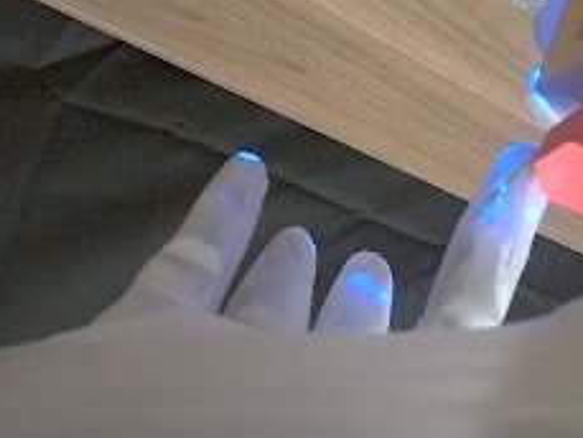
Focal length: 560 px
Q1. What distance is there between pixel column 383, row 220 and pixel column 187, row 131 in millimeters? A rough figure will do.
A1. 199

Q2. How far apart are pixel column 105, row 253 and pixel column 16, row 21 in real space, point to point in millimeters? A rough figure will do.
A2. 181

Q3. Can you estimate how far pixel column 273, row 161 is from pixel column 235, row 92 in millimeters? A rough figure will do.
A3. 64

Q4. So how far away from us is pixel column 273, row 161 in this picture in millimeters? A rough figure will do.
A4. 534

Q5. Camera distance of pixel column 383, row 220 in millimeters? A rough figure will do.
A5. 562

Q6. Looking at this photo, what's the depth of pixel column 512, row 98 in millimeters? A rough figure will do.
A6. 393

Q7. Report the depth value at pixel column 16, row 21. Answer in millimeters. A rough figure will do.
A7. 498

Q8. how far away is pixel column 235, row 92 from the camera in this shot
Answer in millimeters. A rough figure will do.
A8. 527

